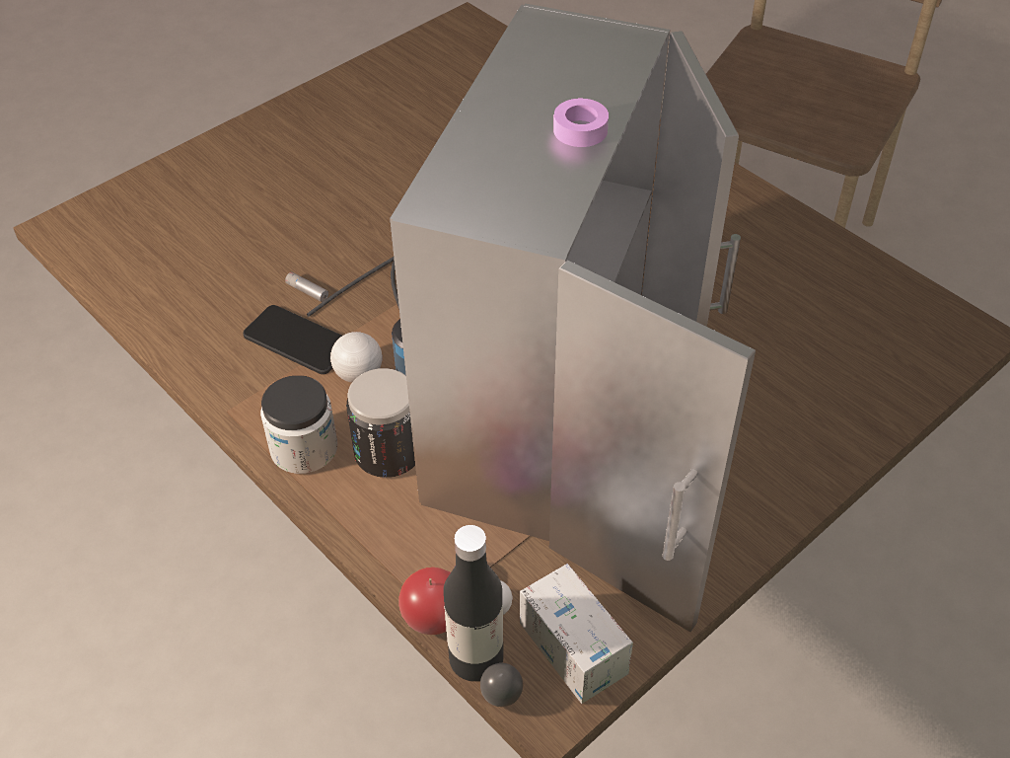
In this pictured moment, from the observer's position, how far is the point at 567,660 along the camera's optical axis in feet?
4.183

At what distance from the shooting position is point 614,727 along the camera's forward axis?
223.1 centimetres

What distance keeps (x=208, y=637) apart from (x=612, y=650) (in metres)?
1.315

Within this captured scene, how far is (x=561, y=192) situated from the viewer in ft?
3.792

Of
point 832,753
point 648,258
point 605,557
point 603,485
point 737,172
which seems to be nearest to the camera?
point 603,485

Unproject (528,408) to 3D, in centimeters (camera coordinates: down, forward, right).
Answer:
(3.0, 126.5, 2.4)

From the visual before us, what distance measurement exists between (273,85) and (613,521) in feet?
8.555

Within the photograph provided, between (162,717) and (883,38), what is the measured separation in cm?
283.7

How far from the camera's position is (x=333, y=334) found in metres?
1.648

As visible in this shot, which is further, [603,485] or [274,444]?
[274,444]

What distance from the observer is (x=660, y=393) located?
1.112 meters

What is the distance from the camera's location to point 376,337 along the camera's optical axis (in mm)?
1655

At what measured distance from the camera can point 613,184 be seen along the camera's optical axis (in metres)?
1.510

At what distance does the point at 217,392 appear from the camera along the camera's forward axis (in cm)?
159.4

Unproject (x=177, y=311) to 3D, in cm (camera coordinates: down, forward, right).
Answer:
(-9.4, 169.4, -45.7)

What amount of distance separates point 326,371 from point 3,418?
1438 mm

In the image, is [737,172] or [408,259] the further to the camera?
[737,172]
